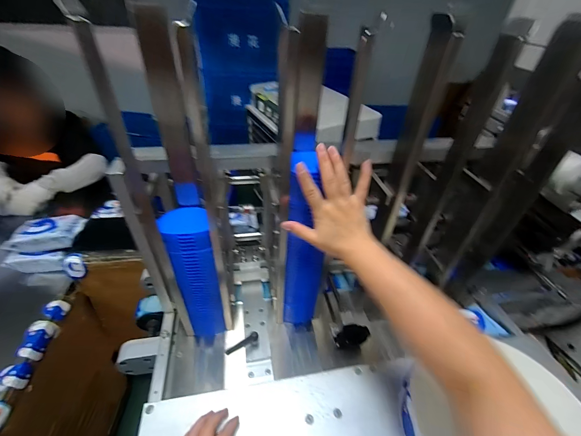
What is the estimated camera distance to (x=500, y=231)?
60.6cm

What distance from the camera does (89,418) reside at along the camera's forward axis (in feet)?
3.168

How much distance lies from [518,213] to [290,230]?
48.2 centimetres

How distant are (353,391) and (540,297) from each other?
25.78 inches

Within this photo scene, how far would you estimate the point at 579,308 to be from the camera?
84.2 cm

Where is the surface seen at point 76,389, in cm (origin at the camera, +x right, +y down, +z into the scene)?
(-70.2, 56.1, 90.7)

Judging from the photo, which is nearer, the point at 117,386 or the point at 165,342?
the point at 165,342

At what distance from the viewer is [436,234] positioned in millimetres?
728

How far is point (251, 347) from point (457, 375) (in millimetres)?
366

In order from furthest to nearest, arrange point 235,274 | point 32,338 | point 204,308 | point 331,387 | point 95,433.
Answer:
point 95,433 → point 32,338 → point 235,274 → point 204,308 → point 331,387

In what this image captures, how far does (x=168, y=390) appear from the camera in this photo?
537mm

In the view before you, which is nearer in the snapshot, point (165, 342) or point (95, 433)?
point (165, 342)

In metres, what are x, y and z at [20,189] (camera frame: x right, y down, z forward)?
(-1.099, -0.117, 1.127)

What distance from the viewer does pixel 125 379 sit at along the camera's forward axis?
1.088 m

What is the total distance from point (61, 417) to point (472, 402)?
1134 millimetres

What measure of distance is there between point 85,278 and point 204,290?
0.635m

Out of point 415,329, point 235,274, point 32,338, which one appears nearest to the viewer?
point 415,329

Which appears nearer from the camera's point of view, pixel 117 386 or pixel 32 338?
pixel 32 338

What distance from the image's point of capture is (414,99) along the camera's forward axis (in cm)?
40.1

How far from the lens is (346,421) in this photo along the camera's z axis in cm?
46.4

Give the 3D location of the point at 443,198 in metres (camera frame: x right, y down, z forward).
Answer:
(0.269, -0.034, 0.487)

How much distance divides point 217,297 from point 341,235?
29.3 centimetres

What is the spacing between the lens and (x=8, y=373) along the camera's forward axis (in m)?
0.694
